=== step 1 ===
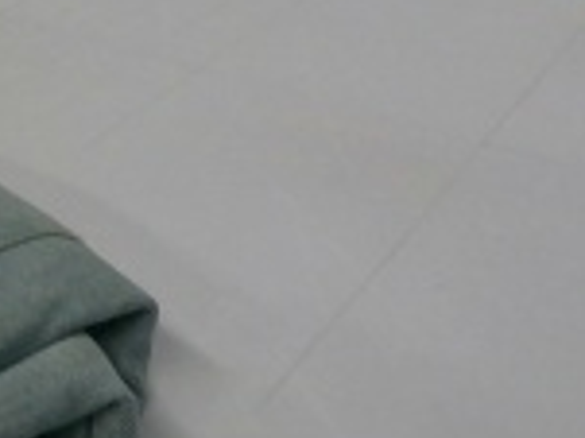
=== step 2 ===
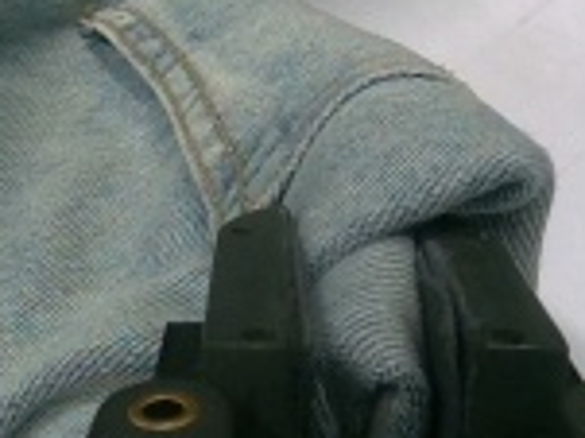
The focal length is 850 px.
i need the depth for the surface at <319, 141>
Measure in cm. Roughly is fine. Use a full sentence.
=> Along the camera's viewing axis, the surface at <319, 141> is 13 cm out.
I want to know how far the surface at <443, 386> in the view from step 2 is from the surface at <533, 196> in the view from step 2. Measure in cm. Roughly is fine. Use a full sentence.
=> Measured point to point, the surface at <443, 386> in the view from step 2 and the surface at <533, 196> in the view from step 2 are 3 cm apart.
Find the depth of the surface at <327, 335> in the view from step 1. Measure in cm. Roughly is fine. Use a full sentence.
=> From the lens, the surface at <327, 335> in the view from step 1 is about 22 cm away.
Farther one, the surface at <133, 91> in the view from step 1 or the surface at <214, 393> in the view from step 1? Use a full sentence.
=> Of the surface at <133, 91> in the view from step 1 and the surface at <214, 393> in the view from step 1, the more distant from the viewpoint is the surface at <133, 91> in the view from step 1.
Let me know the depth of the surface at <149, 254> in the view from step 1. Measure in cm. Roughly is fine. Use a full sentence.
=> The distance between the lens and the surface at <149, 254> in the view from step 1 is 25 cm.
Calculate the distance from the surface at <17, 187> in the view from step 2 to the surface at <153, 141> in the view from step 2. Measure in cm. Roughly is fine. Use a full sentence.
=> The surface at <17, 187> in the view from step 2 and the surface at <153, 141> in the view from step 2 sit about 3 cm from each other.
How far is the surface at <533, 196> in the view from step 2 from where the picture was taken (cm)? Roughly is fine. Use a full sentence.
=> The z-distance from the camera to the surface at <533, 196> in the view from step 2 is 11 cm.
